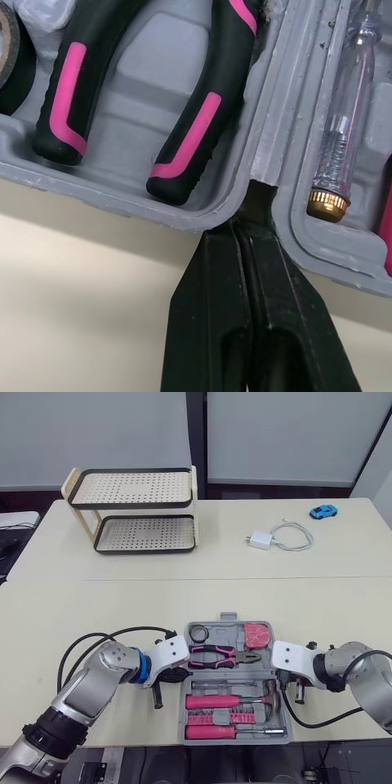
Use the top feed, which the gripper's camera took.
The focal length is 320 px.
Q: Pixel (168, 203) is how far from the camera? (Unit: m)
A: That's 0.091 metres.
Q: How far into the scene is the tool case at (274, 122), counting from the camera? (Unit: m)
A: Its depth is about 0.091 metres.
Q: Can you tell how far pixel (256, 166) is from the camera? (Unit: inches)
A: About 3.5 inches.
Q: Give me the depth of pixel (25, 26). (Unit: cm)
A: Roughly 9.9 centimetres.
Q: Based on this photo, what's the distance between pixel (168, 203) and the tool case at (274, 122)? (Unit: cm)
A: Around 3.8 centimetres, point to point.
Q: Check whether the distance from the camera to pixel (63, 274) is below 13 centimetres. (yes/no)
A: Yes.
